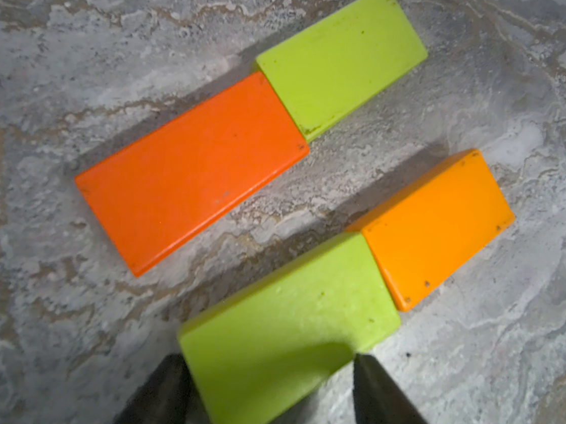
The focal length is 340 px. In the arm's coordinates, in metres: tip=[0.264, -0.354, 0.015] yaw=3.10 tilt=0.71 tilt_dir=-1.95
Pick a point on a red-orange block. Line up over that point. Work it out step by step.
Red-orange block: at (193, 170)
Spot straight below the gripper: (272, 375)
Gap right in the picture ≈ -0.024 m
Gap up in the picture ≈ 0.052 m
Picture right, in the arm's axes = (cos(yaw), sin(yaw)) = (cos(3.10), sin(3.10)) = (-0.999, 0.042)
Picture up, in the arm's axes = (-sin(yaw), cos(yaw)) = (-0.042, -0.999)
Move = gap right · picture right + gap up · picture up = -0.024 · (-0.999, 0.042) + 0.052 · (-0.042, -0.999) = (0.022, -0.053) m
New position = tip + move = (0.264, -0.354) + (0.022, -0.053) = (0.286, -0.407) m
Length of the move = √(0.022² + (-0.053)²) = 0.057 m
Lined up before moving (within 0.02 m)? 0.057 ≥ 0.02, so no
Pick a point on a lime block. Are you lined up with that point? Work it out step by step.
Lime block: at (287, 316)
Spot straight below the gripper: (272, 375)
Gap right in the picture ≈ 0.000 m
Gap up in the picture ≈ 0.016 m
Picture right, in the arm's axes = (cos(yaw), sin(yaw)) = (cos(3.10), sin(3.10)) = (-0.999, 0.042)
Picture up, in the arm's axes = (-sin(yaw), cos(yaw)) = (-0.042, -0.999)
Move = gap right · picture right + gap up · picture up = 0.000 · (-0.999, 0.042) + 0.016 · (-0.042, -0.999) = (-0.001, -0.016) m
New position = tip + move = (0.264, -0.354) + (-0.001, -0.016) = (0.263, -0.370) m
Length of the move = √((-0.001)² + (-0.016)²) = 0.016 m
Lined up (within 0.02 m)? 0.016 < 0.02, so yes
